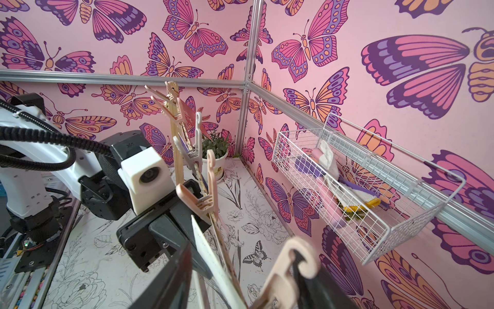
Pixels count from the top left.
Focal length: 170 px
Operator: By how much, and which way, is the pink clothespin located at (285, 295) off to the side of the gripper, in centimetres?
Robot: 1.9 right
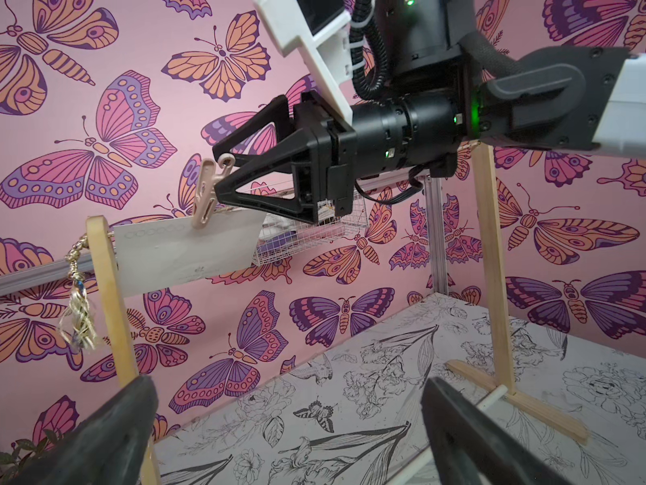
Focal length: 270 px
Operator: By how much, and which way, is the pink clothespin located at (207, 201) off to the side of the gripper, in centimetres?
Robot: 6.9 left
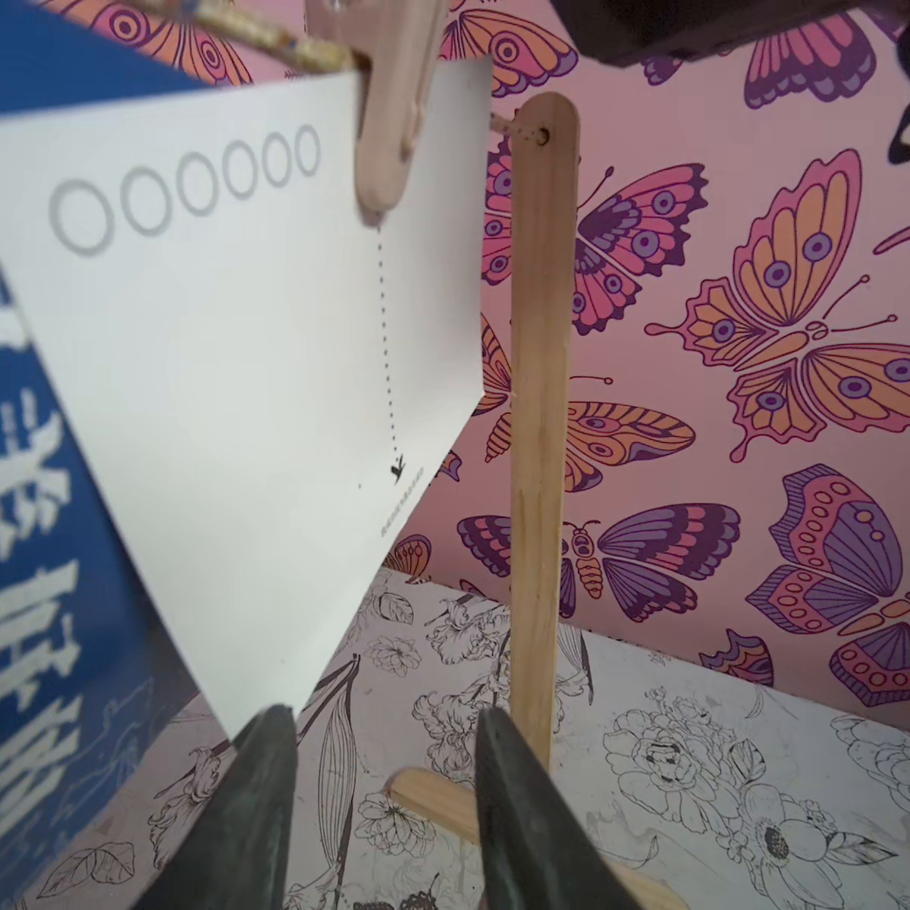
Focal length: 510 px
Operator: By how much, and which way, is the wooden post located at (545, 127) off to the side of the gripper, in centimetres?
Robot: 6.4 right
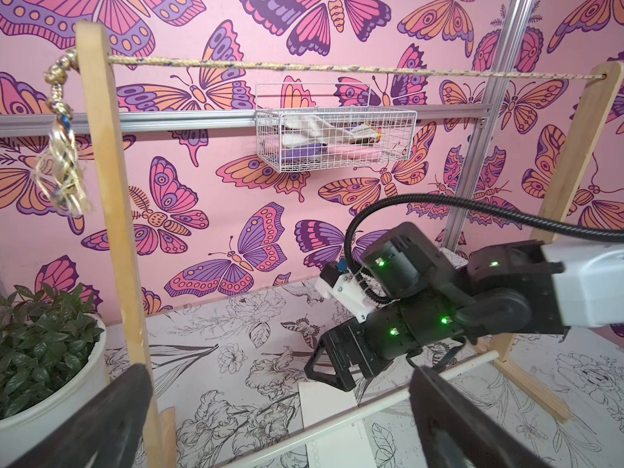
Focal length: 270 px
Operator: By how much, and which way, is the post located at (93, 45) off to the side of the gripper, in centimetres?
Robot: 9.4 left
